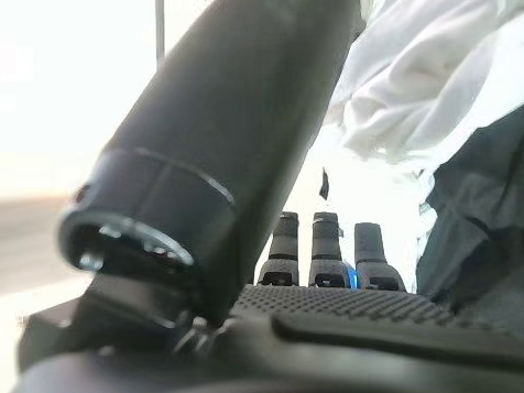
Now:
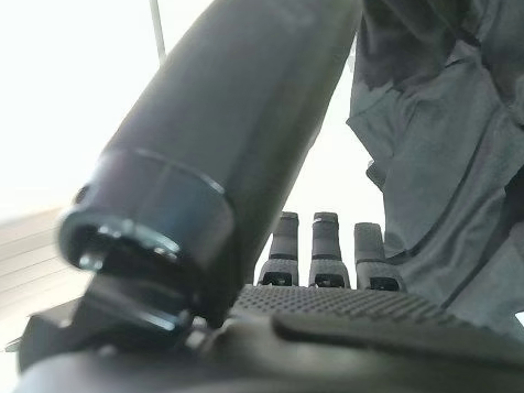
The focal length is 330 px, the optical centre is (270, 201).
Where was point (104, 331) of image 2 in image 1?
on the gripper
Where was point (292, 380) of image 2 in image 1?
on the gripper
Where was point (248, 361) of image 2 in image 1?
on the gripper
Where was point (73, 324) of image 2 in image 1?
on the gripper
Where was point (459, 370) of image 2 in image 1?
on the gripper
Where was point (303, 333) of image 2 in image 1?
on the gripper
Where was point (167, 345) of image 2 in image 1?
on the gripper
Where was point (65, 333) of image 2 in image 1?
on the gripper
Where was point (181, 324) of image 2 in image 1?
on the gripper
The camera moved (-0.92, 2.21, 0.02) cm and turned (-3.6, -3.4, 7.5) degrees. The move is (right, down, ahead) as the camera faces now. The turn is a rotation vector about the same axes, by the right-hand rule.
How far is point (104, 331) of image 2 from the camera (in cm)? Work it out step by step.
Same point in image 1: it moves with the camera, so can't triangulate
Depth by eye ~ 4.9 cm
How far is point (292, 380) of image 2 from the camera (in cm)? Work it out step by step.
Same point in image 1: it moves with the camera, so can't triangulate
Depth by eye ~ 4.5 cm
